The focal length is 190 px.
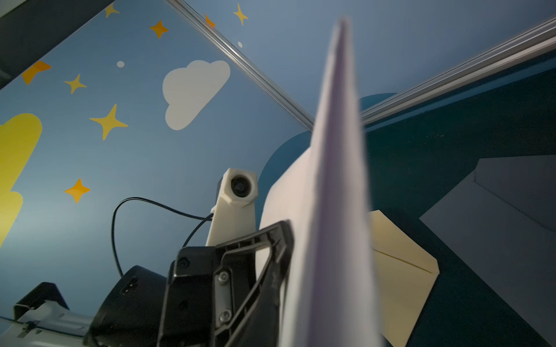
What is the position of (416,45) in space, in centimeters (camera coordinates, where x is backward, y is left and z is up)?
(-40.9, -29.2, 23.1)

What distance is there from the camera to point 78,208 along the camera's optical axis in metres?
0.551

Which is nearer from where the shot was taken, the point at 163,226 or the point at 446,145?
the point at 446,145

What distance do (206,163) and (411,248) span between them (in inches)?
23.42

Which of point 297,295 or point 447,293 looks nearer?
point 297,295

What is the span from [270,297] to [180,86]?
28.75 inches

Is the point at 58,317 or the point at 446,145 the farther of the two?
the point at 446,145

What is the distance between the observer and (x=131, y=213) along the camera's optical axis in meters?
0.587

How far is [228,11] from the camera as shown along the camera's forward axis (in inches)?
23.85

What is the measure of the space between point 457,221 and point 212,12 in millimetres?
814

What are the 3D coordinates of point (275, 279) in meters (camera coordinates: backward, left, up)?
(-0.084, 0.001, -0.047)

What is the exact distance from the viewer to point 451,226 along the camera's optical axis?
0.934 feet

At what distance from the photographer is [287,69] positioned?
0.656 metres

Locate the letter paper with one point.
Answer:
(331, 210)

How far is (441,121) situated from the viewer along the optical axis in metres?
0.420

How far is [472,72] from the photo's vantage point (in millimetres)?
363

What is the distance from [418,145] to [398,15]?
25.2cm

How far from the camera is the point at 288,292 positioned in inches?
3.24
